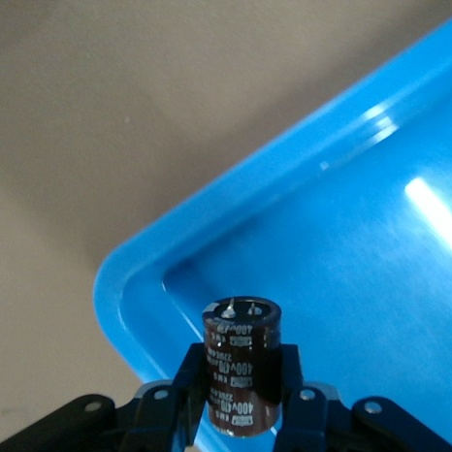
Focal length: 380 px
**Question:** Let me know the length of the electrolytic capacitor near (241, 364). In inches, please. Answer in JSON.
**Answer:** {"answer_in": 2.0}

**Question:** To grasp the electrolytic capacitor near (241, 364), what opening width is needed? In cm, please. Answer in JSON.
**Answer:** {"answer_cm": 2.7}

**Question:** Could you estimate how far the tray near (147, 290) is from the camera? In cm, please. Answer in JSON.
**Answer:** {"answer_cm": 18.5}

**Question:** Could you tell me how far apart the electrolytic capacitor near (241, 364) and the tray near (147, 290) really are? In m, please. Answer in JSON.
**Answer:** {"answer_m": 0.076}

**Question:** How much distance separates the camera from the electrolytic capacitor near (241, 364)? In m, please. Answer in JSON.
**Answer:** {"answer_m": 0.130}

